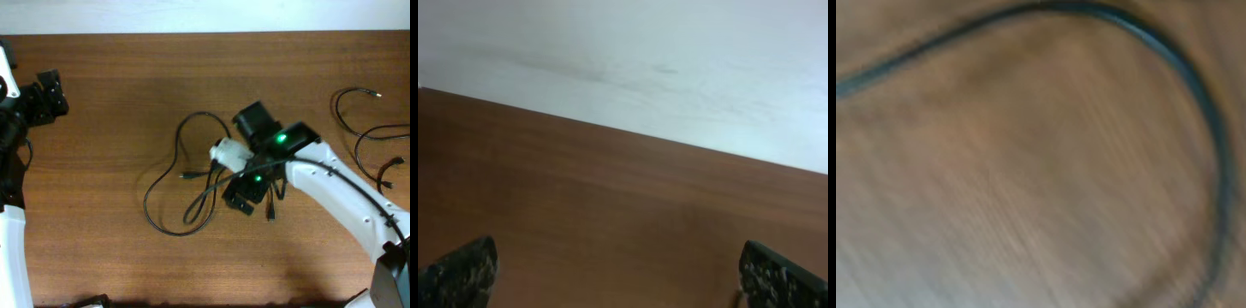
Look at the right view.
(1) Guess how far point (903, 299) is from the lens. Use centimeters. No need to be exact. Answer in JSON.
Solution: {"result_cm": 21}
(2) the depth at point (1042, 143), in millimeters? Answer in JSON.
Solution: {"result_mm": 202}
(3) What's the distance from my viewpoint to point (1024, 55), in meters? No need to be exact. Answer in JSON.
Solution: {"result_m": 0.20}
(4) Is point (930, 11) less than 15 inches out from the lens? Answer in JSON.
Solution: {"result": true}
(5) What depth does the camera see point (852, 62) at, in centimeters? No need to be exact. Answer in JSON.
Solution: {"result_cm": 19}
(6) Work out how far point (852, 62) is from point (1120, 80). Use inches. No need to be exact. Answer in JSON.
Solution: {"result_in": 4}
